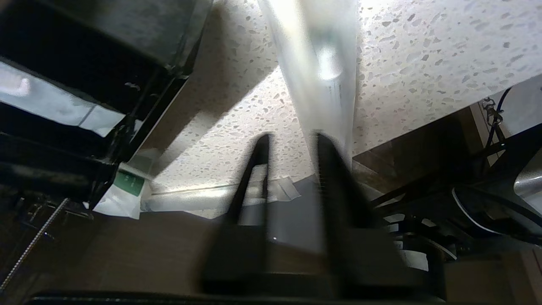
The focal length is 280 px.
**I'm wondering how far point x=502, y=20 is from the counter located at x=402, y=64.
(A) 0.04 m
(B) 0.06 m**
(A)

**Give me the depth of the counter located at x=402, y=64.
(A) 0.66 m
(B) 0.39 m
(C) 0.23 m
(D) 0.13 m**
(D)

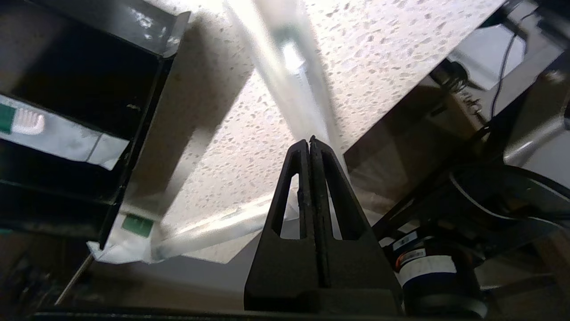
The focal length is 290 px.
**I'm wondering how far the white green-marked sachet located at x=58, y=134 is from point x=173, y=207.
(A) 0.20 m
(B) 0.12 m**
(B)

**Give me the depth of the glossy black box located at x=85, y=89.
(A) 0.48 m
(B) 0.18 m
(C) 0.29 m
(D) 0.80 m**
(B)

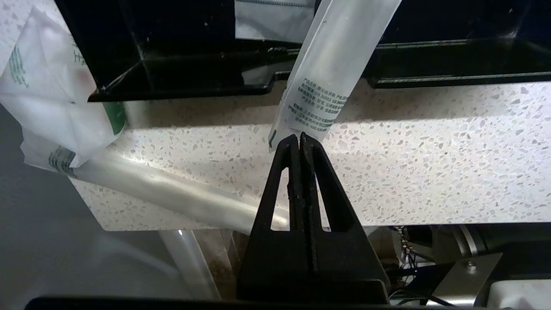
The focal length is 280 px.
**I'm wondering how far point x=82, y=251 is from point x=101, y=266.
(A) 0.12 m
(B) 0.50 m
(C) 1.01 m
(D) 0.25 m**
(A)

**Give me the depth of point x=249, y=49.
(A) 0.15 m
(B) 0.08 m**
(A)

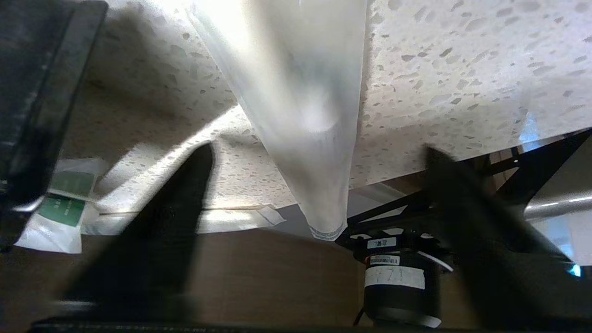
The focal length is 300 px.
**I'm wondering how far the bench located at x=462, y=69 is from the black box located at x=32, y=101.
(A) 0.03 m
(B) 0.10 m
(C) 0.06 m
(D) 0.02 m**
(B)

**Give me the depth of the black box located at x=32, y=101.
(A) 0.05 m
(B) 0.09 m**
(A)

